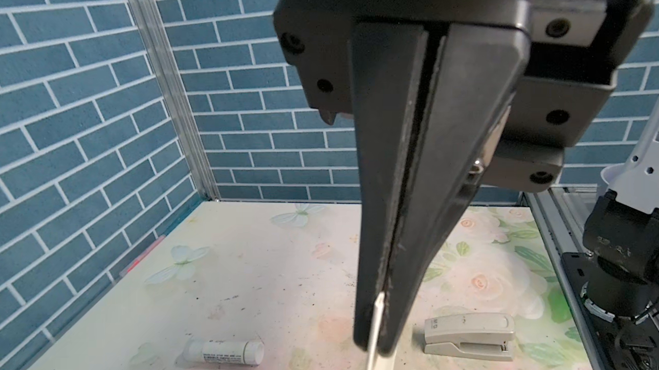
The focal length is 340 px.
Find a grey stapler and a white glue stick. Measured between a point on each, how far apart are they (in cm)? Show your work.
Grey stapler: at (474, 335), depth ≈ 39.8 cm
White glue stick: at (232, 352), depth ≈ 42.9 cm
Difference in the image plane ≈ 29.2 cm
Depth difference = 42.9 − 39.8 = 3.1 cm
Total distance = √(difference in the image plane² + depth difference²) = √(29.2² + 3.1²) = 29.4 cm
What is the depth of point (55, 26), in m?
0.52
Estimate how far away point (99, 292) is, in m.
0.60
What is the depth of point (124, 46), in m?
0.63
